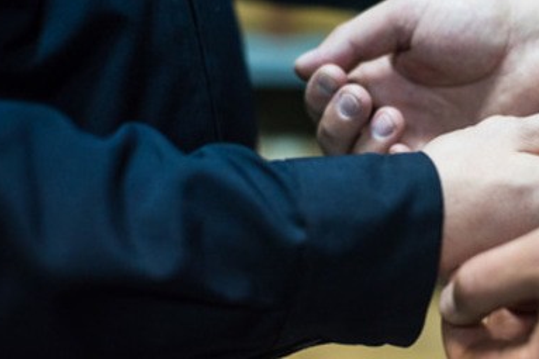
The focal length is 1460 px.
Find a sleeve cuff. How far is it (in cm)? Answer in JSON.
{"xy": [368, 249], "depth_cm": 76.8}
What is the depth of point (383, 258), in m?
0.77
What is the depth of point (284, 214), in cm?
76.0
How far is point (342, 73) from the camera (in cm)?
95.2
